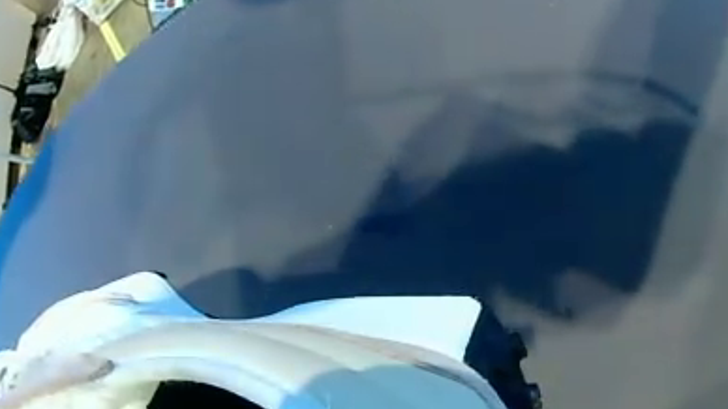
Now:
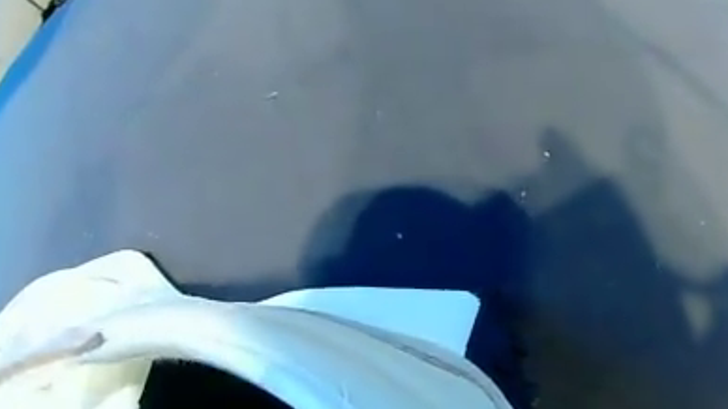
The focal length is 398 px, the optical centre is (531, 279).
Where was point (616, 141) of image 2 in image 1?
[369, 210]
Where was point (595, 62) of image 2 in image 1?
[354, 158]
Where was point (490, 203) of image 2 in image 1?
[305, 265]
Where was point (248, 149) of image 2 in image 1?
[193, 254]
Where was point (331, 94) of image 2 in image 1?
[224, 218]
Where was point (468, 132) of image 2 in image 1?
[289, 227]
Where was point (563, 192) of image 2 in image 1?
[341, 251]
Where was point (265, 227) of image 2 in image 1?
[210, 295]
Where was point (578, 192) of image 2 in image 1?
[349, 249]
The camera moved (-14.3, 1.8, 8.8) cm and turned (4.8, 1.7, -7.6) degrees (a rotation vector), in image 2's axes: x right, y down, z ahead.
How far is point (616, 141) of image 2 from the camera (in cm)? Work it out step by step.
In image 1: (369, 210)
Lens distortion: too large to triangulate
Estimated depth ≈ 15.4 cm
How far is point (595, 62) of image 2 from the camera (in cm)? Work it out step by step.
In image 1: (354, 158)
Lens distortion: too large to triangulate
Estimated depth ≈ 15.3 cm
